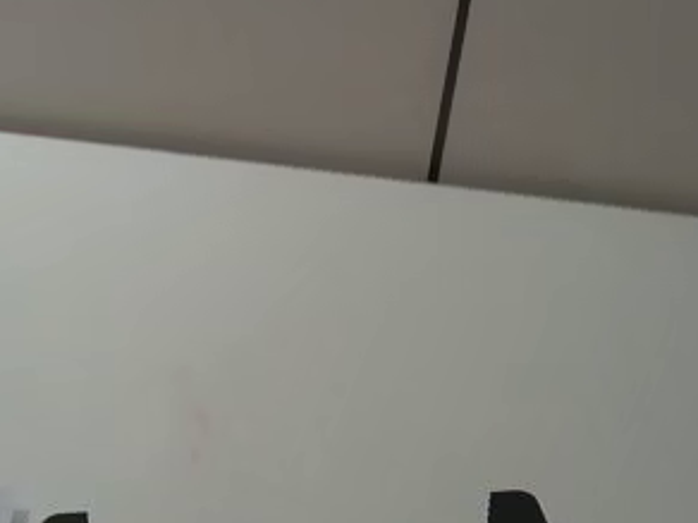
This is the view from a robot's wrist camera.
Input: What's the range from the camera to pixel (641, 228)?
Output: 0.386 m
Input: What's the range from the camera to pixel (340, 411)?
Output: 0.306 m
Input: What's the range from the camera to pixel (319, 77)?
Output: 0.379 m
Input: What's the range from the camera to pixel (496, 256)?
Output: 0.366 m
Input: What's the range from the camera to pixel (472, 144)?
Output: 0.394 m
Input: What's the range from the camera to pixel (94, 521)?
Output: 0.265 m
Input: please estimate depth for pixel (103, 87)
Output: 0.388 m
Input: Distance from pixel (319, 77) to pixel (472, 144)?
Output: 0.069 m
